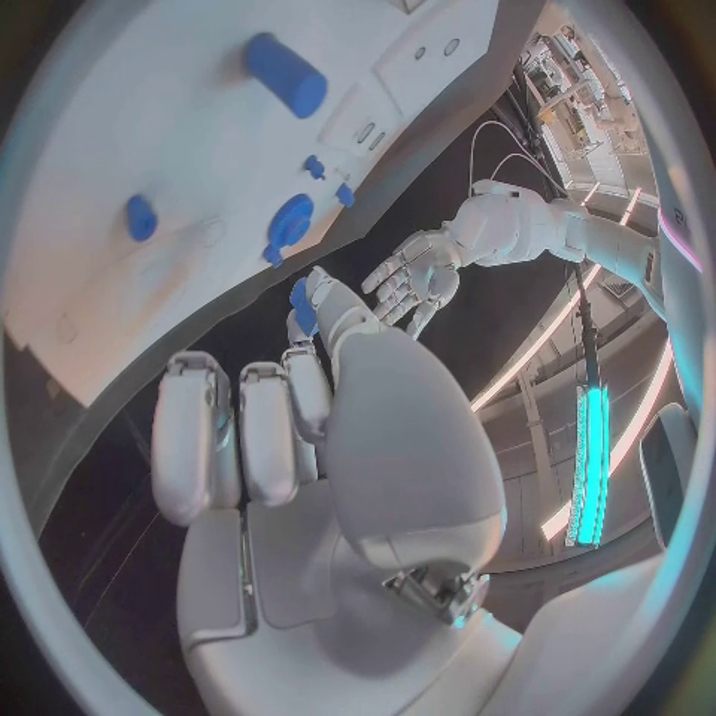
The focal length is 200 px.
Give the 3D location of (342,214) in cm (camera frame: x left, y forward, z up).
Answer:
(1.9, 35.4, 22.5)

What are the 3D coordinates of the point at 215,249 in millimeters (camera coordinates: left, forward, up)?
(120, 143, 76)

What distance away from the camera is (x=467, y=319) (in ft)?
3.539

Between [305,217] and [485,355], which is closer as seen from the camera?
[305,217]

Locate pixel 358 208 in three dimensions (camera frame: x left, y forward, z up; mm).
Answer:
(-14, 404, 269)

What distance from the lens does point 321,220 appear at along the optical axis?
30.0cm

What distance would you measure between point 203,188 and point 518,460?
11.090ft

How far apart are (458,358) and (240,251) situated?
1277 mm

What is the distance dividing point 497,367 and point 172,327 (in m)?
1.552

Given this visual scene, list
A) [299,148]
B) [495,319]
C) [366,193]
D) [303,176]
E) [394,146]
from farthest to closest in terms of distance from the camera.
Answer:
1. [495,319]
2. [366,193]
3. [394,146]
4. [303,176]
5. [299,148]

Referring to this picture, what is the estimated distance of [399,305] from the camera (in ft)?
0.928

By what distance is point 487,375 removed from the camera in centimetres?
119.9

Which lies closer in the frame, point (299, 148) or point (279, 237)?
point (299, 148)

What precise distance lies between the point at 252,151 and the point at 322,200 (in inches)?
6.57

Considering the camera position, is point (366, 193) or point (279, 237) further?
point (366, 193)

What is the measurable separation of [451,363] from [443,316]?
26.3 centimetres

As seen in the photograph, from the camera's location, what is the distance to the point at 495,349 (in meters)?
1.128

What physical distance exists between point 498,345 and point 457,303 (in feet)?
1.369

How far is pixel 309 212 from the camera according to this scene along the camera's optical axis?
205mm

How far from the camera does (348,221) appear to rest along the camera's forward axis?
0.430 m

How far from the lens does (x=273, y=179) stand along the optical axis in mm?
137

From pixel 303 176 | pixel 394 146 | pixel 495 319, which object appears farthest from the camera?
pixel 495 319

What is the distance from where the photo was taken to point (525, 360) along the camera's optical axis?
1934 mm
